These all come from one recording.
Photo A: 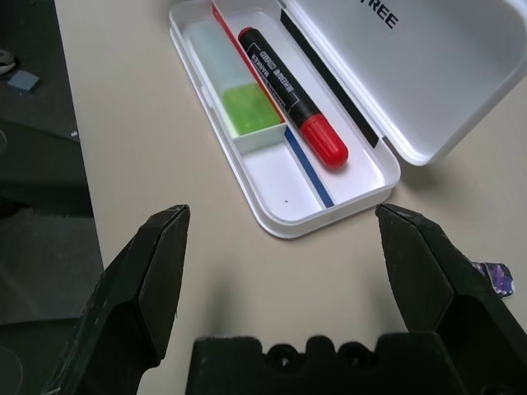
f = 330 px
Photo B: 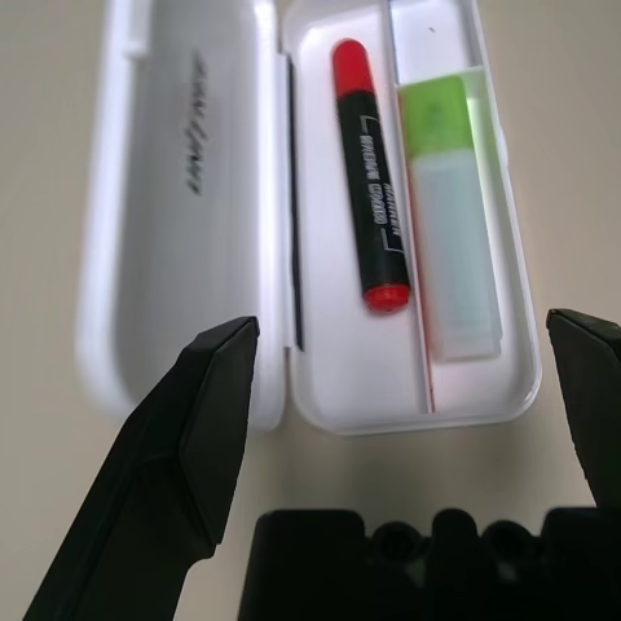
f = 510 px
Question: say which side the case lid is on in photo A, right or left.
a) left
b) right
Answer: b) right

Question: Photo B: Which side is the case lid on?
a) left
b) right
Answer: a) left

